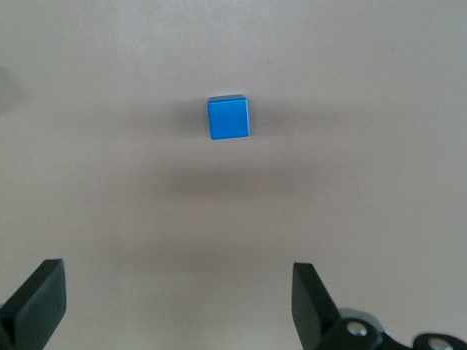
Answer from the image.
Is the blue block at (x=228, y=112) positioned to the left or right of the gripper in this frame? Reply in plain English.
From what I can see, right.
Should the arm shift up or down, in the image from its camera, to be aimed at the blue block at (x=228, y=112)? Reply in plain English.
That's a move up.
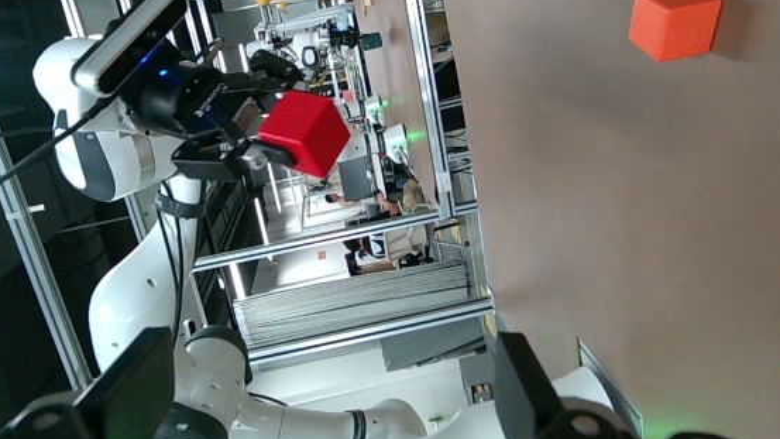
Is the red block at (x=676, y=14) positioned to the left or right of the gripper in this frame? Reply in plain English.
From what I can see, right.
Should the arm shift up or down, in the image from its camera, to be aimed at the red block at (x=676, y=14)? Reply in plain English.
That's a move up.
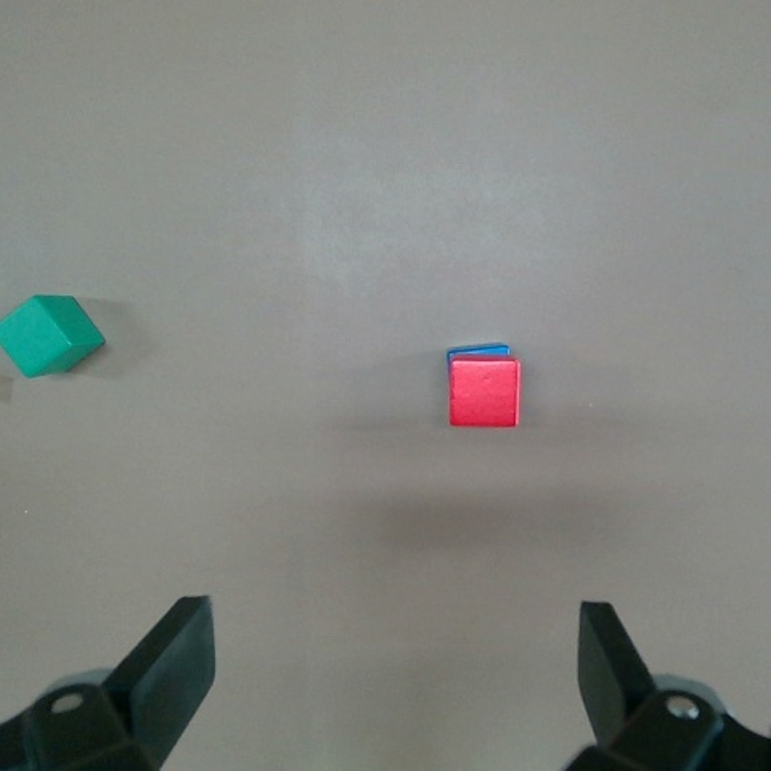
Is the blue block at (x=487, y=349) positioned to the left or right of the gripper in this frame? Reply in plain English.
From what I can see, right.
Should the arm shift up or down, in the image from its camera, to be aimed at the blue block at (x=487, y=349)? Reply in plain English.
That's a move up.
